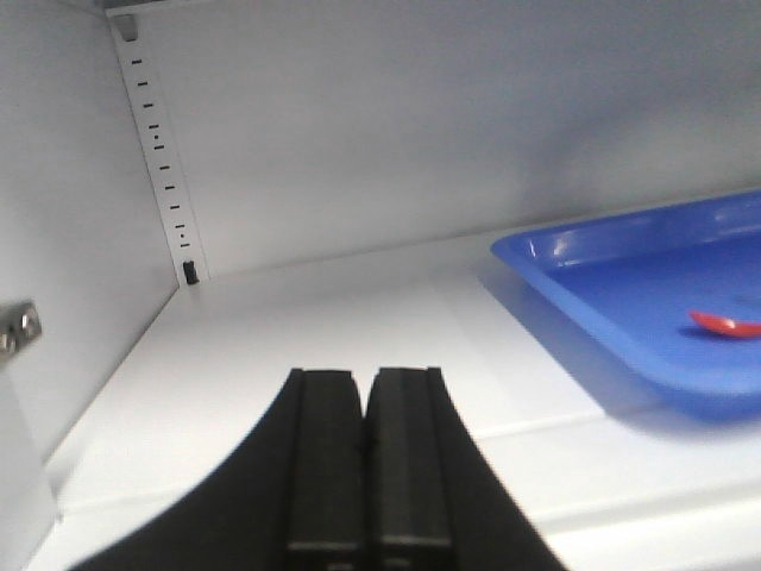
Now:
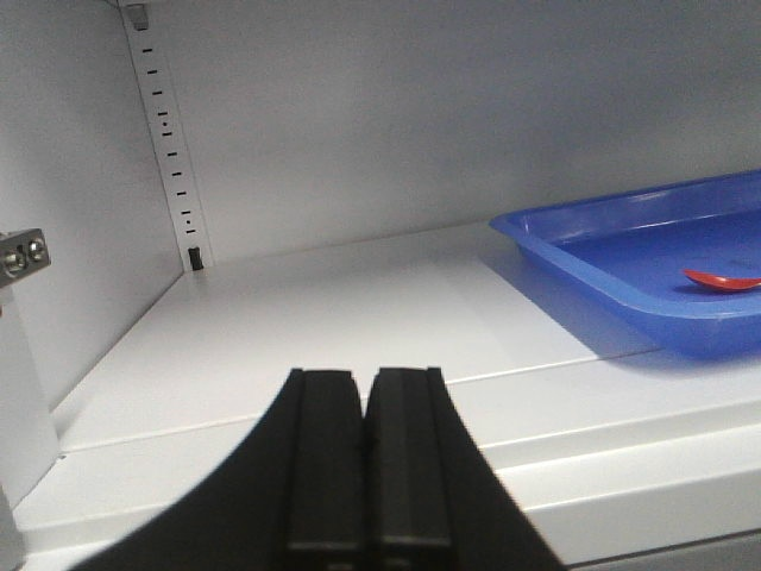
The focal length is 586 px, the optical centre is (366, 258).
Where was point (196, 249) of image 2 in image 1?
[191, 263]
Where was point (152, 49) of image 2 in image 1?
[142, 60]
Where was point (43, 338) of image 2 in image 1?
[36, 385]
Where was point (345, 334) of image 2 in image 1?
hidden
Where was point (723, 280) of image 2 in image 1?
[731, 325]
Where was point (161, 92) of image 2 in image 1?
[152, 104]
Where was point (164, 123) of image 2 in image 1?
[156, 136]
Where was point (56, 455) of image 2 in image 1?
[54, 517]
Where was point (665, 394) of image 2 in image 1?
[674, 463]
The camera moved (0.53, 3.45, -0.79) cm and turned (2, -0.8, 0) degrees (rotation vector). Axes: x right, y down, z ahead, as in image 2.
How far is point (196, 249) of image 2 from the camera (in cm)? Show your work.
In image 1: (191, 263)
Lens distortion: small
With the camera's turn undone = (191, 263) rotated by (-2, 0.8, 0) degrees = (200, 283)
Disparity in y = 283 - 249 = 34 px
Pixels from centre = 283 - 258 = 25 px
Depth = (focal length × move down - pixels from centre × move ahead) / disparity = (586 × 3.45 - 25 × (-0.79)) / 34 = (2021.7 - (-19.75)) / 34 = 2041.45 / 34 = 60.0 cm
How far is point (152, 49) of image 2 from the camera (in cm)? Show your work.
In image 1: (142, 60)
Lens distortion: small
With the camera's turn undone = (142, 60) rotated by (-2, 0.8, 0) degrees = (154, 83)
Disparity in y = 83 - 49 = 34 px
Pixels from centre = 83 - 258 = -175 px
Depth = (focal length × move down - pixels from centre × move ahead) / disparity = (586 × 3.45 - (-175) × (-0.79)) / 34 = (2021.7 - 138.25) / 34 = 1883.45 / 34 = 55.4 cm
